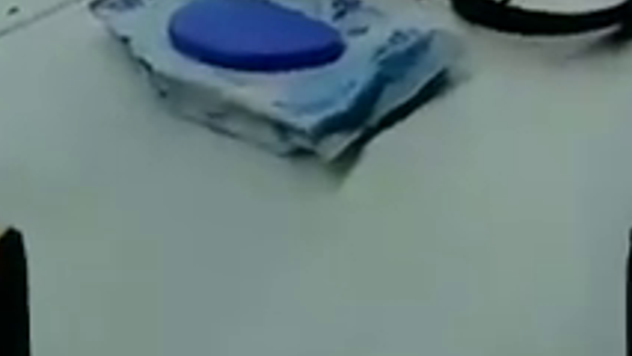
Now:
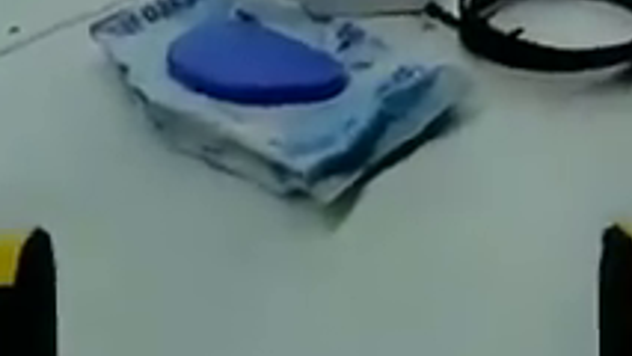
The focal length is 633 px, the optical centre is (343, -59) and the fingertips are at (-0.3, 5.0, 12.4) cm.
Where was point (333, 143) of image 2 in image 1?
[333, 105]
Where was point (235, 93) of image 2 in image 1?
[237, 61]
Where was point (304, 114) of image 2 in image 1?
[304, 78]
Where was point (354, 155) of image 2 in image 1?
[354, 115]
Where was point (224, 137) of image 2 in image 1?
[227, 102]
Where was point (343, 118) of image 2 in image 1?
[342, 81]
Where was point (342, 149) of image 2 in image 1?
[342, 110]
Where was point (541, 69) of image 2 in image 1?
[532, 33]
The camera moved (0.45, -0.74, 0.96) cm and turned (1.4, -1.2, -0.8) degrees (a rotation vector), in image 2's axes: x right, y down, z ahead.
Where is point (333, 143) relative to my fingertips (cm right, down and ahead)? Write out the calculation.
In image 1: (333, 105)
Lens distortion: too large to triangulate
Depth ≈ 24.8 cm
Right of the camera ≈ -0.4 cm
Down from the camera ≈ 8.2 cm
Offset = (right, down, depth) - fingertips = (-0.4, 8.2, 24.8) - (-0.3, 5.0, 12.4) = (-0.1, 3.2, 12.4) cm
Between the fingers? no
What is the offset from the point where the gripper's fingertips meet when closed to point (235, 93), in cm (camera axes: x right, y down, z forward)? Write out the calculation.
In image 1: (237, 61)
Lens distortion: too large to triangulate
Depth ≈ 29.8 cm
Right of the camera ≈ -5.2 cm
Down from the camera ≈ 7.4 cm
Offset = (right, down, depth) - fingertips = (-5.2, 7.4, 29.8) - (-0.3, 5.0, 12.4) = (-4.9, 2.4, 17.4) cm
Between the fingers? no
